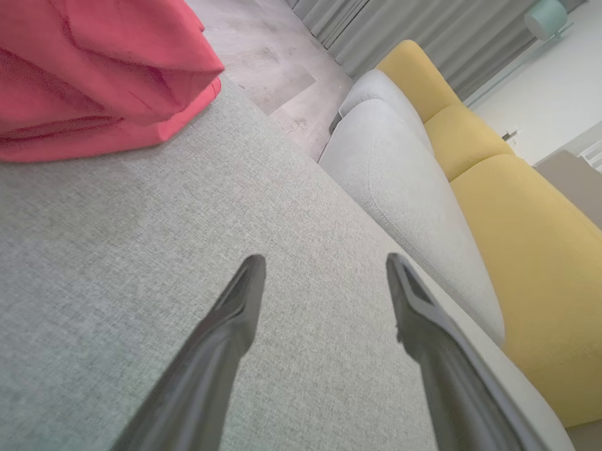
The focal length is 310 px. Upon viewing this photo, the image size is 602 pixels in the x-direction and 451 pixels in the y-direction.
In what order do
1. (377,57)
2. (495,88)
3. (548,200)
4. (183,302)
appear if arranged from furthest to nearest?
(377,57)
(495,88)
(548,200)
(183,302)

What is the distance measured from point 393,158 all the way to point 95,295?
77.5cm

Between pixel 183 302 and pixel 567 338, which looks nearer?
pixel 183 302

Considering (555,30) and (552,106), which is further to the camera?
(555,30)

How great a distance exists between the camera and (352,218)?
13.55 inches

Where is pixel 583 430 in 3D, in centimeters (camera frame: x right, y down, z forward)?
(75.0, 54.6, 70.1)

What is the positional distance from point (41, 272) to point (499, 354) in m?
0.560

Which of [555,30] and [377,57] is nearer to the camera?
[555,30]

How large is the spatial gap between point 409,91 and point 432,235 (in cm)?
227.1

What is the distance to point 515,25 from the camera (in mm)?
2789

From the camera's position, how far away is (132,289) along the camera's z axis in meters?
0.140

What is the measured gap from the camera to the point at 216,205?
20.3 cm

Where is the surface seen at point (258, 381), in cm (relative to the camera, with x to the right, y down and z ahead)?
(-2.1, 7.9, 15.2)

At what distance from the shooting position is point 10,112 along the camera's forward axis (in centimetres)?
12.2

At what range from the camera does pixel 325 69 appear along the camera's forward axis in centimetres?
263.2

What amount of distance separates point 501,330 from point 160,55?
33.23 inches

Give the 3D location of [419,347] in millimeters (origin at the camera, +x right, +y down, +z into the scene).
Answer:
(31, 31, 75)

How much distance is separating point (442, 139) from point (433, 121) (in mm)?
505

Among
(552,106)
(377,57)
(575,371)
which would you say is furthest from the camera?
(377,57)

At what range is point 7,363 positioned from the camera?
10.2 cm

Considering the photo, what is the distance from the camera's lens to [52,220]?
0.446 feet

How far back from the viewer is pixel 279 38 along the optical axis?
211.5cm

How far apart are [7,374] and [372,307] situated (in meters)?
0.221
